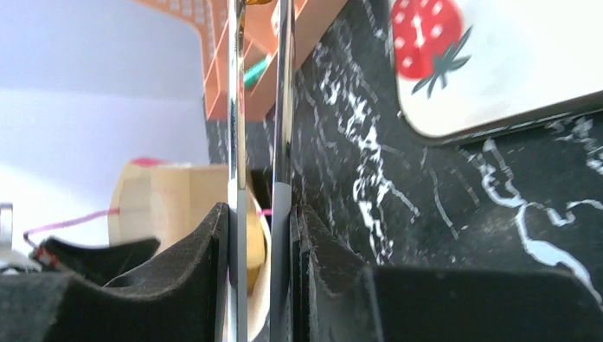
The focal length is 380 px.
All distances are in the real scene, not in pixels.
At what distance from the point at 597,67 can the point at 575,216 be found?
2.92 inches

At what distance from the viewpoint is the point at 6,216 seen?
32.2 cm

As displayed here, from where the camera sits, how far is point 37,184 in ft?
2.624

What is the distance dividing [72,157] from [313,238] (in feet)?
3.037

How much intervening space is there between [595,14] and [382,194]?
19.2 cm

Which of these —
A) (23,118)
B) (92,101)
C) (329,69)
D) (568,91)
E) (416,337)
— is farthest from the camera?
(92,101)

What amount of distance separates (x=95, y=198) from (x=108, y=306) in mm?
917

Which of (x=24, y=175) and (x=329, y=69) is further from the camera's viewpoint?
(x=24, y=175)

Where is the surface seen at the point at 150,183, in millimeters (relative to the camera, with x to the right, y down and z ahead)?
(-165, 14, 400)

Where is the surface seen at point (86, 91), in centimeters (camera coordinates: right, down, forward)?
(-54.8, -20.3, 92.7)

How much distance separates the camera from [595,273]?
0.191 metres

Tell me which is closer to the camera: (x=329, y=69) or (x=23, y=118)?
(x=329, y=69)

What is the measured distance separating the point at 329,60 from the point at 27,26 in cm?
67.4

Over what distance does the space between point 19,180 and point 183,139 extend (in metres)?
0.378

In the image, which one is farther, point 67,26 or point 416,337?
point 67,26

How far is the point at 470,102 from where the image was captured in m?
0.250

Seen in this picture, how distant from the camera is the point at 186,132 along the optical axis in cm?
99.5

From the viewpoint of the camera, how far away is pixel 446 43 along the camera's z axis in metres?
0.268

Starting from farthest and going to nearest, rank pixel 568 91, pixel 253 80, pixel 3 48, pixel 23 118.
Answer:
pixel 23 118, pixel 3 48, pixel 253 80, pixel 568 91

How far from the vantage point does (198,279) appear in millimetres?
77

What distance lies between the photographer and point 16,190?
78.0 centimetres

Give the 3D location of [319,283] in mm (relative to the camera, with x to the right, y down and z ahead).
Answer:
(3, 21, 71)

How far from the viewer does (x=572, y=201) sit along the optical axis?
0.655ft
